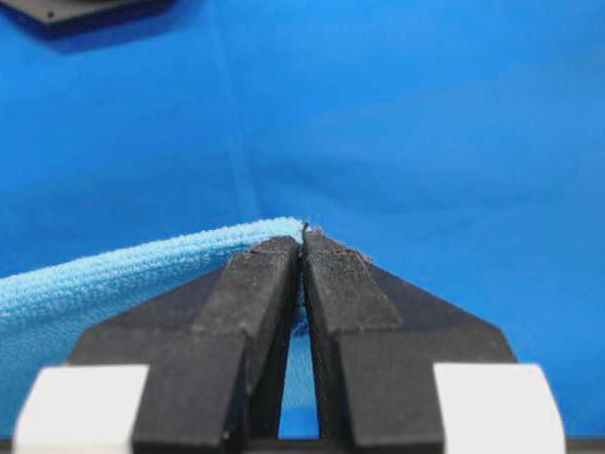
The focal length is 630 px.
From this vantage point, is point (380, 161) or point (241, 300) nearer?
point (241, 300)

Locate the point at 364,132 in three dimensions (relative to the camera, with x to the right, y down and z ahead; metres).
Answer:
(0.033, -0.050, 0.334)

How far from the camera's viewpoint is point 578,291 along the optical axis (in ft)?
0.941

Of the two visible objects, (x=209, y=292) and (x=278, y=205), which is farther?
(x=278, y=205)

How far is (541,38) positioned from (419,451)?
335mm

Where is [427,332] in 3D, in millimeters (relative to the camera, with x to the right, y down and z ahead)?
(16, 13, 80)

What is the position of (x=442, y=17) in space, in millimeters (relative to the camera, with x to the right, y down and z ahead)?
(80, -119, 360)

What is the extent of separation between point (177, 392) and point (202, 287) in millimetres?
35

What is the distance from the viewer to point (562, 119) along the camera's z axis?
0.326 m

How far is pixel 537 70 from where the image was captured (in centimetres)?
34.0

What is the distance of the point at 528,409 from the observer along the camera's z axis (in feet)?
0.216

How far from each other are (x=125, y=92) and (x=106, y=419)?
320 millimetres

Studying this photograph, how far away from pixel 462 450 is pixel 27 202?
31.8 cm

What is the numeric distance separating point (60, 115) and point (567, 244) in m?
0.277

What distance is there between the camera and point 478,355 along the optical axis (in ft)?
0.243

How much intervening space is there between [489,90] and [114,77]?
20.9 cm

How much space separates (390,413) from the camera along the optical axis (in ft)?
0.215

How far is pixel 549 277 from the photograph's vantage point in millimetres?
291

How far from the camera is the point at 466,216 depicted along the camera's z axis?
1.009 feet

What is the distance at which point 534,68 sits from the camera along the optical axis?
341mm
